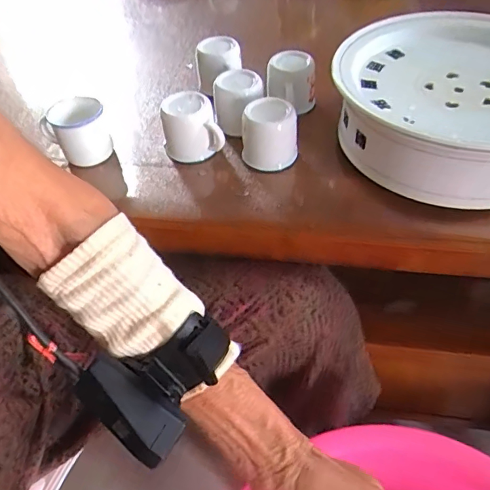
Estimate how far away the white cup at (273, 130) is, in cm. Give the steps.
Opposite edges: (269, 96), (269, 172)
True size ~ 7.3 cm
Size in pixels = 172 - 96 = 76 px
Focal length ~ 450 px
Distance = focal length * true size / size in pixels = 450 * 7.3 / 76 = 43.2 cm
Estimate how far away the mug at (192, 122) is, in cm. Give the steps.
Opposite edges: (192, 91), (192, 163)
True size ~ 7.3 cm
Size in pixels = 163 - 91 = 72 px
Distance = focal length * true size / size in pixels = 450 * 7.3 / 72 = 45.6 cm
